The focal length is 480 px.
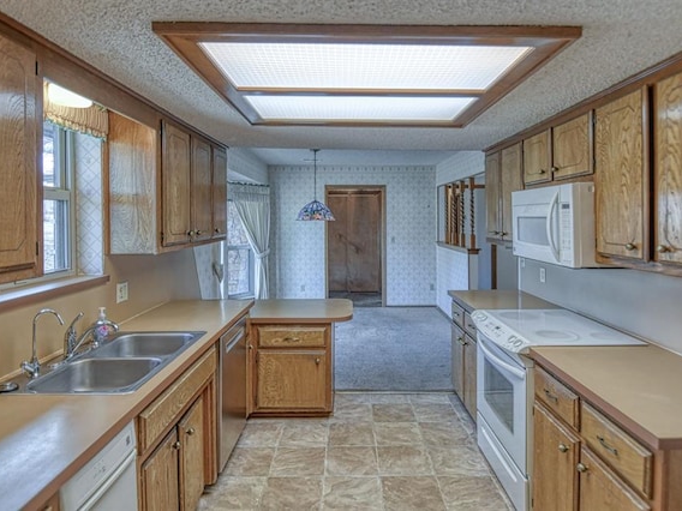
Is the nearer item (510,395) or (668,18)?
(668,18)

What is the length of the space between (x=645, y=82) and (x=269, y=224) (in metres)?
6.29

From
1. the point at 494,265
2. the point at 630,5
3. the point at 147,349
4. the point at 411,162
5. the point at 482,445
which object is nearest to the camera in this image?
the point at 630,5

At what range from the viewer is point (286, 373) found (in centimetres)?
350

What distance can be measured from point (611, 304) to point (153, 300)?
2.88m

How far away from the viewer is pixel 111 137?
2602 millimetres

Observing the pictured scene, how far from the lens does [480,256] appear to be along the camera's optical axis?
6252mm

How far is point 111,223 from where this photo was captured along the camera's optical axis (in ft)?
8.57

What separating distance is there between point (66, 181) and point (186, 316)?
1.05 m

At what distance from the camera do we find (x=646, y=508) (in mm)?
1444

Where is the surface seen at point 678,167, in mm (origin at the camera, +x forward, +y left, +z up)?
(1836, -1291, 337)

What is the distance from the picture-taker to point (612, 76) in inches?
82.3

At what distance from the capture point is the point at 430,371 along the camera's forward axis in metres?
4.81

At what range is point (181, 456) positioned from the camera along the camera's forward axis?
6.85ft

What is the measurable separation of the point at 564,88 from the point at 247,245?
531 cm

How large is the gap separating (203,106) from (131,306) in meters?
1.30

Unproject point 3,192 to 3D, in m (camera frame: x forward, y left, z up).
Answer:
(1.42, 1.02, 0.19)

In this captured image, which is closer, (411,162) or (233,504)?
(233,504)

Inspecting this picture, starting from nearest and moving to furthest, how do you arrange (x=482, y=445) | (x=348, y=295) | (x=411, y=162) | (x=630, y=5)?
(x=630, y=5) < (x=482, y=445) < (x=411, y=162) < (x=348, y=295)

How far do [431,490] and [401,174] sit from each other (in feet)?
20.3

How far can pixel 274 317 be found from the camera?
3446 mm

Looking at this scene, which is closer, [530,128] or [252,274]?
[530,128]

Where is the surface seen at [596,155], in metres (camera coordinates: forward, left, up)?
(2.43, -1.29, 0.51)
